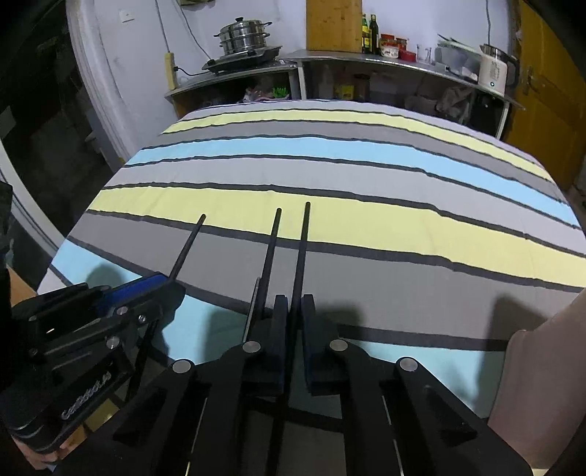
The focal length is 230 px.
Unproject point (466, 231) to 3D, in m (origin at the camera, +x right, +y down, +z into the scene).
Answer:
(0.120, -0.010, 0.120)

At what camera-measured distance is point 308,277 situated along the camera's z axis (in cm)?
11.9

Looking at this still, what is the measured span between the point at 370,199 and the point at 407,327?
8.8 centimetres

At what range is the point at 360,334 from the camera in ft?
0.32

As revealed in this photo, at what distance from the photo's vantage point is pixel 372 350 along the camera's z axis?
0.300 ft

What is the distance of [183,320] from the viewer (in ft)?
0.37

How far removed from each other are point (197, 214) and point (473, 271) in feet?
0.64

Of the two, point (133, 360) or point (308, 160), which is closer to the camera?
point (133, 360)

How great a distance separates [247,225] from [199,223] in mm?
39

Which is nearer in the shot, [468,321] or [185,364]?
[185,364]

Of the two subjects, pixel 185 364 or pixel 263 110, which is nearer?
pixel 185 364

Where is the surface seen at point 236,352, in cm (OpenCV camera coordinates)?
(-1.8, 3.6, 7.0)

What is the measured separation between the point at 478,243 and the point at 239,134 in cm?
25.8

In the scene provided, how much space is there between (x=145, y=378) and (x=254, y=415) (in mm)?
67

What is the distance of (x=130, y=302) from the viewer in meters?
0.09

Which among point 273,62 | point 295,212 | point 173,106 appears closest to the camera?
point 295,212

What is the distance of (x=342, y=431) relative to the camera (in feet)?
0.23

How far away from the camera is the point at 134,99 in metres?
0.66

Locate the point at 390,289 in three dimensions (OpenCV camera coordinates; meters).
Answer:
(0.052, 0.022, 0.107)

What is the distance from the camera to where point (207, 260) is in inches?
5.29

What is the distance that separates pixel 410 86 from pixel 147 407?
1.26 metres

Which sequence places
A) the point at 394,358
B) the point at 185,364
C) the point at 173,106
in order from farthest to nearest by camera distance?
the point at 173,106 > the point at 394,358 > the point at 185,364

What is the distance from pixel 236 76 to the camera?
68.7 cm
